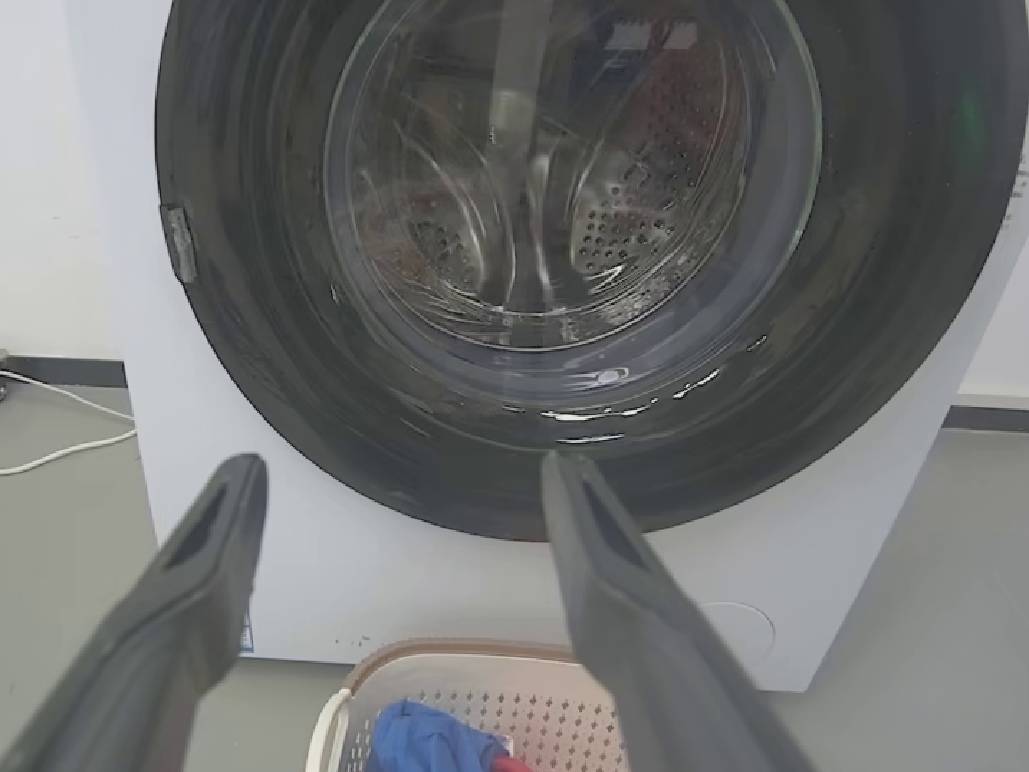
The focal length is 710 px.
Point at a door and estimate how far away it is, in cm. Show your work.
Location: (250, 223)
Endpoints: (167, 237), (992, 237)
Size in pixels = 992 − 167 = 825 px
True size ≈ 48.8 cm
Distance from the camera = focal length × true size ÷ size in pixels = 710 × 48.8 ÷ 825 = 42.0 cm
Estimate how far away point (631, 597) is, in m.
0.074
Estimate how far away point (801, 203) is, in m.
0.444
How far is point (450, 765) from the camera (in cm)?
45.6
